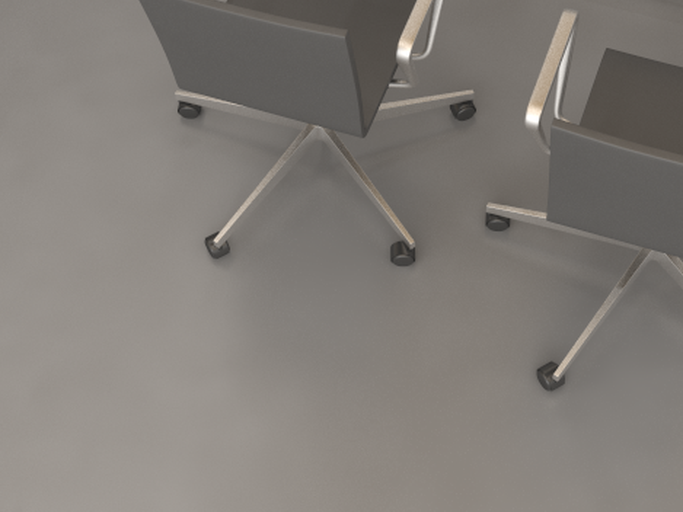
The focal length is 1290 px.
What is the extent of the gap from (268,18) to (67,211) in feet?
3.24

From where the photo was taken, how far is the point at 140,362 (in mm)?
2858

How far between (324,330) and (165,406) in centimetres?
38

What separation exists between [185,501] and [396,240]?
76cm

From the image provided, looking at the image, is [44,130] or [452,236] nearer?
[452,236]

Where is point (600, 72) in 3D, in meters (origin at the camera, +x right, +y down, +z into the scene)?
(0.53, -0.38, 2.65)

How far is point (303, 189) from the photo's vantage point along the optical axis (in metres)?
3.06

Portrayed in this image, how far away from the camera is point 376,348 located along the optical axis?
9.31ft

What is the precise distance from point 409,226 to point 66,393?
86 centimetres

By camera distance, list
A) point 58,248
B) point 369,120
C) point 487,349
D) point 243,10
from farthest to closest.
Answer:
point 58,248
point 487,349
point 369,120
point 243,10

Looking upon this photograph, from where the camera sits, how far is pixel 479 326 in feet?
9.35

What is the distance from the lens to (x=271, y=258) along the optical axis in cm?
297

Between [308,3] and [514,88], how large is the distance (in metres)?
0.64

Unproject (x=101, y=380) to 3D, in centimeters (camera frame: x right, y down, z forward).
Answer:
(-53, 27, 284)

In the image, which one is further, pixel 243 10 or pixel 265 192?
pixel 265 192

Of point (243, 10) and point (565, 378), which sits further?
point (565, 378)

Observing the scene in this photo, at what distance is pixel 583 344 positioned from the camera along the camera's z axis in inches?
107

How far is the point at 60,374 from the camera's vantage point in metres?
2.86

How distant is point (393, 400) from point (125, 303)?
656 mm

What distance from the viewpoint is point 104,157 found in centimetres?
315

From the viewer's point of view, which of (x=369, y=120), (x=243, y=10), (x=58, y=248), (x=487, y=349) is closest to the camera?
(x=243, y=10)

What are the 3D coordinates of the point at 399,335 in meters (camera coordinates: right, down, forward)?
(0.13, 0.18, 2.85)

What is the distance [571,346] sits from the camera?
281 cm
